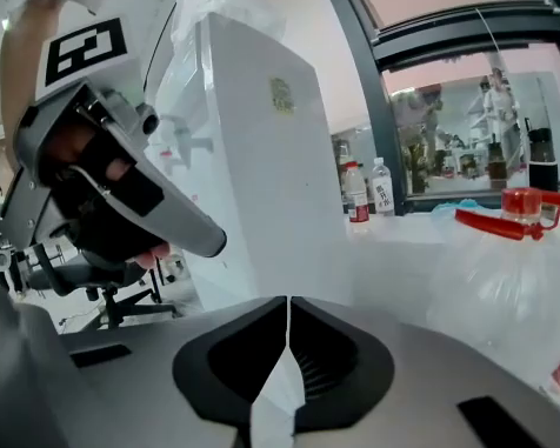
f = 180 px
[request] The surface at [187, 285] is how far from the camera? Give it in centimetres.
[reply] The surface at [187, 285] is at a depth of 123.9 centimetres.
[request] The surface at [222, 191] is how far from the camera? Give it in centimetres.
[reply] The surface at [222, 191] is at a depth of 20.3 centimetres.
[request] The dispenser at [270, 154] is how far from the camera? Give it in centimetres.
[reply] The dispenser at [270, 154] is at a depth of 23.1 centimetres.
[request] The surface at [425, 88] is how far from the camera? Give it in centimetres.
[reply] The surface at [425, 88] is at a depth of 45.2 centimetres.
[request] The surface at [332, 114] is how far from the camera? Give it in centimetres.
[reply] The surface at [332, 114] is at a depth of 74.1 centimetres.
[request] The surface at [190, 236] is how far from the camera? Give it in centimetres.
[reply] The surface at [190, 236] is at a depth of 9.4 centimetres.
